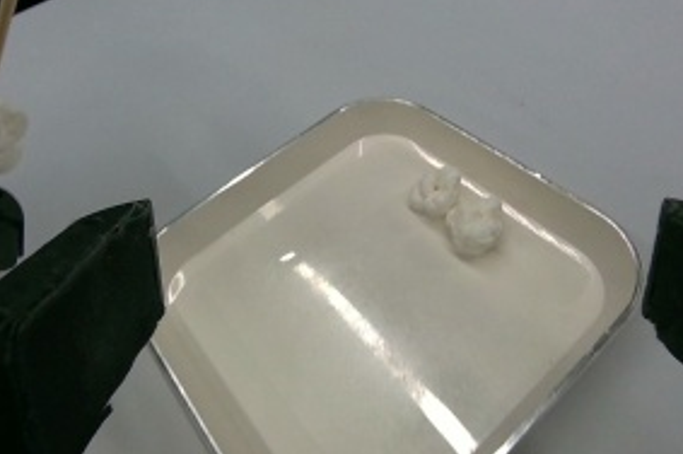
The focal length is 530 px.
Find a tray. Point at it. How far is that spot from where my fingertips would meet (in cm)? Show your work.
Where the fingertips would meet: at (395, 213), depth ≈ 11.2 cm
Tray: at (368, 353), depth ≈ 18.5 cm
Forward = object depth - fingertip depth = 18.5 - 11.2 = 7.3 cm
Right of the fingertips ≈ -0.4 cm
Down from the fingertips ≈ 5.4 cm
Straight-line distance = √(forward² + right² + down²) = √(7.3² + (-0.4)² + 5.4²) = 9.1 cm
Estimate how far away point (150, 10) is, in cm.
39.7
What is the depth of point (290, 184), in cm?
24.6
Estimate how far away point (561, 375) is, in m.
0.157
